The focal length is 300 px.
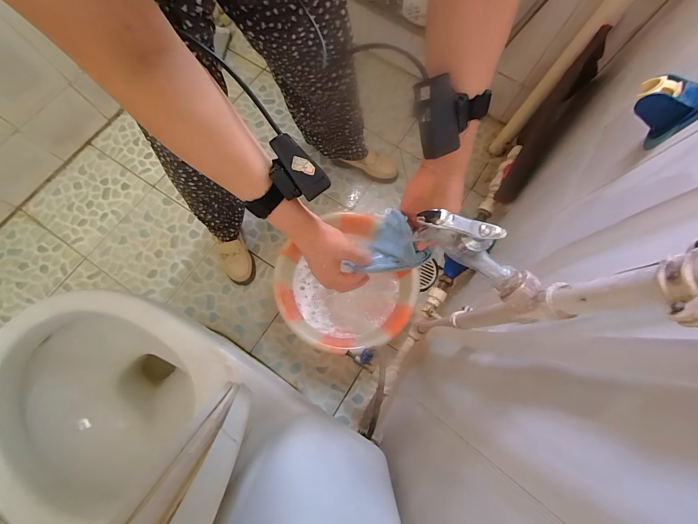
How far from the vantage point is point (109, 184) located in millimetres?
1012

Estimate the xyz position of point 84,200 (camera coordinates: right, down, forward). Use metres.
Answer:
(-0.896, -0.207, 1.000)

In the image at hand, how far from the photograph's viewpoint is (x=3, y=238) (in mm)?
980

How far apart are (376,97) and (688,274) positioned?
3.671ft

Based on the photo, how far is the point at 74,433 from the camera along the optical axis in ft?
1.79

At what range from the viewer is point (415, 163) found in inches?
42.93

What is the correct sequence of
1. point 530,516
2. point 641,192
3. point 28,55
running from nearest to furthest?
point 530,516
point 641,192
point 28,55

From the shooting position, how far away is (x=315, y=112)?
77.9cm

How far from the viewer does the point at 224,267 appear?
3.036 feet

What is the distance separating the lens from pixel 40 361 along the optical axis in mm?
533

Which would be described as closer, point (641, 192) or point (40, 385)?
point (641, 192)

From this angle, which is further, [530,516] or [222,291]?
[222,291]

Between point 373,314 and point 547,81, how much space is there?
0.78m

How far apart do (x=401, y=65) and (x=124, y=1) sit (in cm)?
110.0

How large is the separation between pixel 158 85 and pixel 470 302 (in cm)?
70.7

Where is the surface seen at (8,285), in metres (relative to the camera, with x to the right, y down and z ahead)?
(-1.057, 0.072, 0.917)

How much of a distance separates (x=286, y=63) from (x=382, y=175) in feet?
1.47

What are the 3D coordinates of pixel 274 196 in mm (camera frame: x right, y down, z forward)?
(-79, -69, 313)

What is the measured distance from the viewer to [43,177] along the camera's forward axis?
1000 millimetres

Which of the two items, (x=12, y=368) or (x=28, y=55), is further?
(x=28, y=55)

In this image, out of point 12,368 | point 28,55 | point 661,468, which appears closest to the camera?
point 661,468

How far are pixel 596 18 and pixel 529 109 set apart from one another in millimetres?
227

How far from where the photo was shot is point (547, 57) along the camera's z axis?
2.609ft
